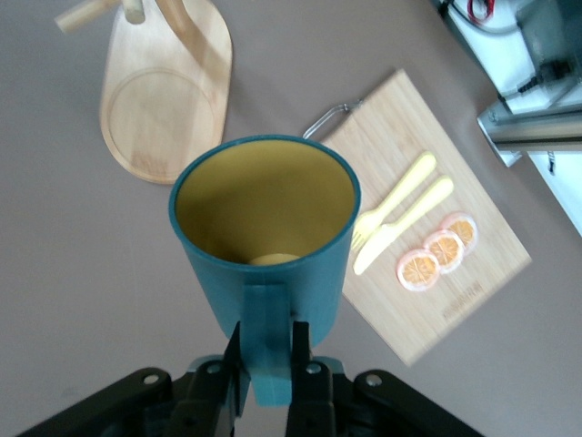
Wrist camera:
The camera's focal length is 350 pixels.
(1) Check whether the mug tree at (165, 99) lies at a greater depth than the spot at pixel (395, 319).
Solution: No
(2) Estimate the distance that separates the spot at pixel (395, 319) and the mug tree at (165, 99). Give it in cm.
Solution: 41.4
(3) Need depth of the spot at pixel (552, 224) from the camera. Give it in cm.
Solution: 52.1
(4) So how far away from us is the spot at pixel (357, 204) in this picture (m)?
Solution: 0.149
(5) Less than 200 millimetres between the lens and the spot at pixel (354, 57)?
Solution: No
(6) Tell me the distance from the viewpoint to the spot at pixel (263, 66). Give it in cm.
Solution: 42.3
